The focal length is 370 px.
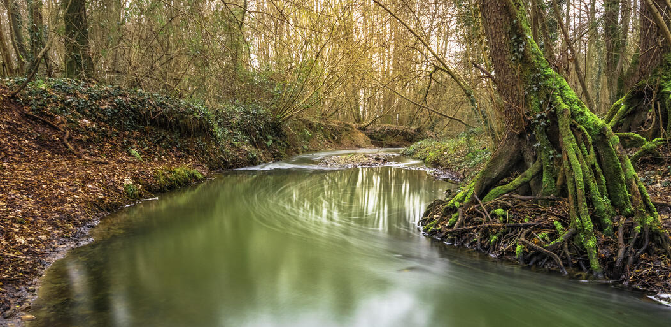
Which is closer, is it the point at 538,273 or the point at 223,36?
the point at 538,273

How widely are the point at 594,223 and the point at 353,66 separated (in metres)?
12.8

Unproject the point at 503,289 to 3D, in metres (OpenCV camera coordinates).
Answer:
(1.84, 1.38, 3.95)

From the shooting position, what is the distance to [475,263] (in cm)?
468

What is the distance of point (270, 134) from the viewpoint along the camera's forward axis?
725 inches

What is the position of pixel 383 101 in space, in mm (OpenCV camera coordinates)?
(3719, -4738, 28403)

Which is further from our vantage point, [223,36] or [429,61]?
[223,36]

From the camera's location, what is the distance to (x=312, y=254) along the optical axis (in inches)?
212

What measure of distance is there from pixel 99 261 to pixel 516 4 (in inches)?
263

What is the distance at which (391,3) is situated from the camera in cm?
974

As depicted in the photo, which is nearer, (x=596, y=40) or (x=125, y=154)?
(x=125, y=154)

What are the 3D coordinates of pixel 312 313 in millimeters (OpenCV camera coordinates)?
(-222, 1494, 3661)

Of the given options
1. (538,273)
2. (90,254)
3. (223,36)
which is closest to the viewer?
(538,273)

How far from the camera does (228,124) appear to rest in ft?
50.9

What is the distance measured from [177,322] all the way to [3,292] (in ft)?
5.73

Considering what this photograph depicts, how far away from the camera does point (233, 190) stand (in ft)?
33.6

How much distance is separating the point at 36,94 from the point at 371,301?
9926 mm

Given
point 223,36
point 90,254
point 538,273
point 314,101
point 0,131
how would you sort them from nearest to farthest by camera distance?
point 538,273
point 90,254
point 0,131
point 223,36
point 314,101

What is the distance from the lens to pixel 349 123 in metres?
27.5

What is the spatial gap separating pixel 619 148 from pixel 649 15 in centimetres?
428

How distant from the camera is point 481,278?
13.9ft

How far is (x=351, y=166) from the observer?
16250 millimetres

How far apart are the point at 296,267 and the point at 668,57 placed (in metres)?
7.62
